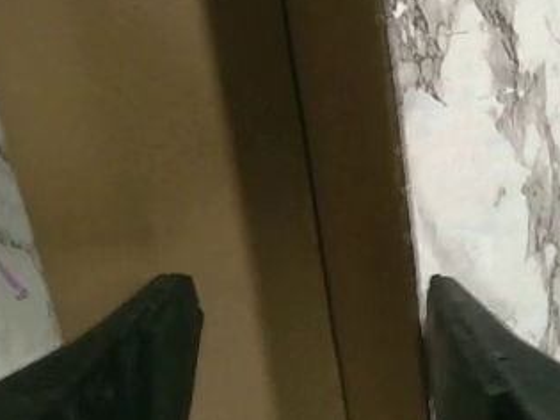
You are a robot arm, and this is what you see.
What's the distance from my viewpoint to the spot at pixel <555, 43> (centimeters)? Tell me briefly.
The range from the camera to the spot at pixel <555, 43> is 43.0 centimeters.

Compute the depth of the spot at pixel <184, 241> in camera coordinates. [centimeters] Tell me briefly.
The spot at pixel <184, 241> sits 16.7 centimeters from the camera.

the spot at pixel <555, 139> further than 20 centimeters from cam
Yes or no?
Yes.

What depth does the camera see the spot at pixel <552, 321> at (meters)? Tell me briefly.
The spot at pixel <552, 321> appears at a camera distance of 0.485 meters.

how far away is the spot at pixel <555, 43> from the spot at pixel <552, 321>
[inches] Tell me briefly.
Straight-line distance, the spot at pixel <552, 321> to the spot at pixel <555, 43>: 6.9 inches.

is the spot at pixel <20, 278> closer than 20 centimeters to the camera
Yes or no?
No.

